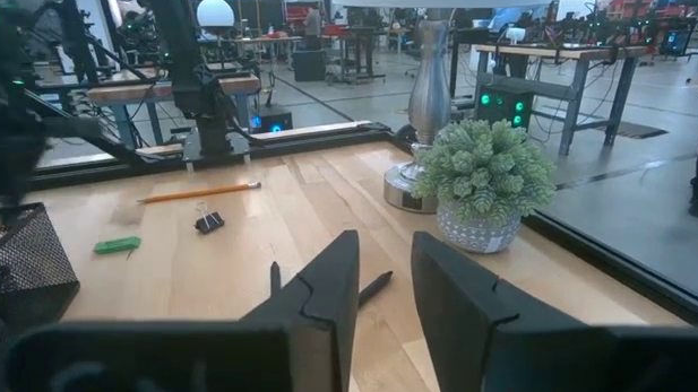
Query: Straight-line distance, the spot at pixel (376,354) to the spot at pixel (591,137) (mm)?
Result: 4070 millimetres
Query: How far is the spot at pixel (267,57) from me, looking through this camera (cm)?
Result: 457.6 centimetres
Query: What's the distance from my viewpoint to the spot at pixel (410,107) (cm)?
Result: 52.4 centimetres
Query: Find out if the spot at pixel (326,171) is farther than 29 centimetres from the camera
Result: yes
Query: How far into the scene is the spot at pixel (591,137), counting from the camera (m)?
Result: 3.542 metres
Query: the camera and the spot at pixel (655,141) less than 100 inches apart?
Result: no
